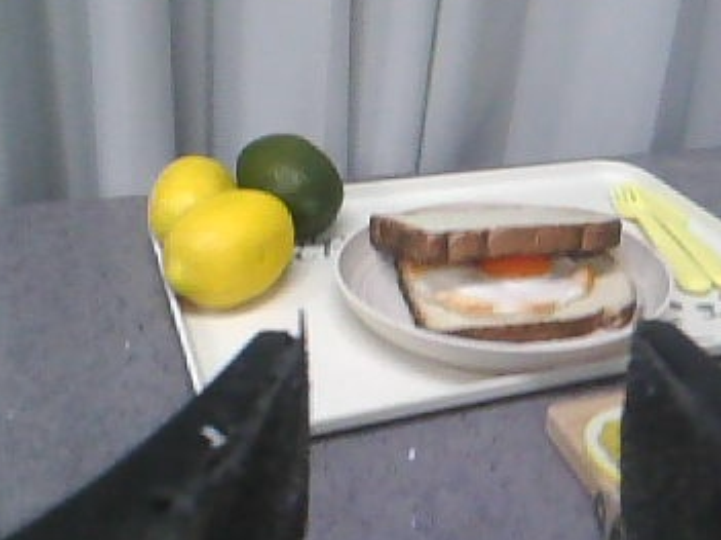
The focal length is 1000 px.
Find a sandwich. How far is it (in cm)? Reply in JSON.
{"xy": [485, 270], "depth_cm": 57.8}
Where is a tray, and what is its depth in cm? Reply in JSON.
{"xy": [366, 382], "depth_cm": 52.6}
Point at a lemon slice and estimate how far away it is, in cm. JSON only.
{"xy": [604, 426], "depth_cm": 47.5}
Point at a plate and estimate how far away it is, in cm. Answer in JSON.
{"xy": [366, 272], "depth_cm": 62.5}
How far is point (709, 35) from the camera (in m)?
0.876
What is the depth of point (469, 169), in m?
0.838
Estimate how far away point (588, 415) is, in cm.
48.6
